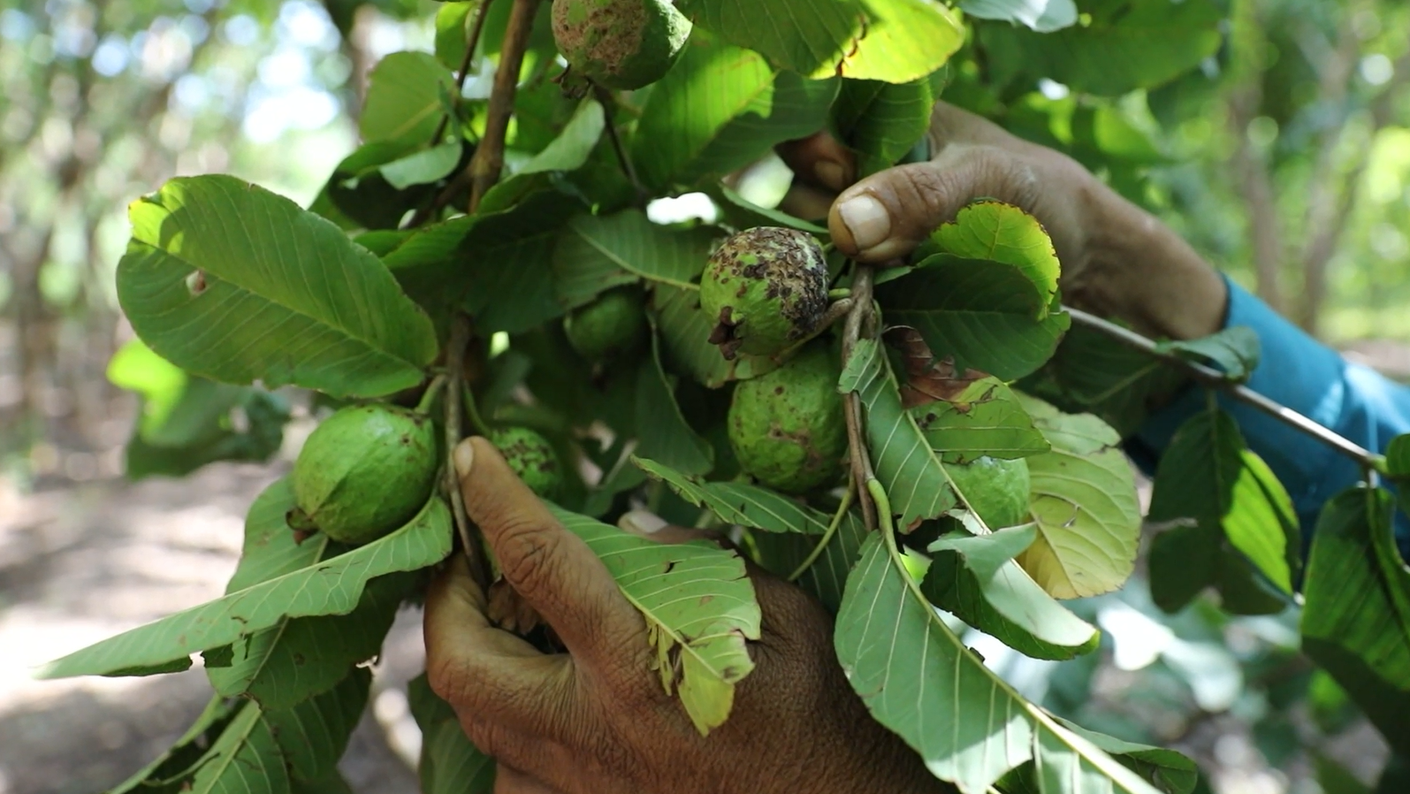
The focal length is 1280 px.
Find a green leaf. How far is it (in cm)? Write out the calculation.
Pixel: (262, 604)
Endpoints: (42, 677), (449, 533)
Apparent size = √((449 − 42)² + (677 − 533)²) = 432 px
True size ≈ 10.7 cm
Depth = focal length × true size / apparent size = 1280 × 10.7 / 432 = 31.7 cm
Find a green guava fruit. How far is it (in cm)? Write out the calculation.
Pixel: (791, 423)
Endpoints: (776, 490), (810, 344)
Apparent size = √((810 − 776)² + (490 − 344)²) = 150 px
True size ≈ 4.0 cm
Depth = focal length × true size / apparent size = 1280 × 4.0 / 150 = 34.1 cm
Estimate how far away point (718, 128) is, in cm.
38.7
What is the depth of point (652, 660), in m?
0.317
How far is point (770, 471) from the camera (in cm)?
34.4
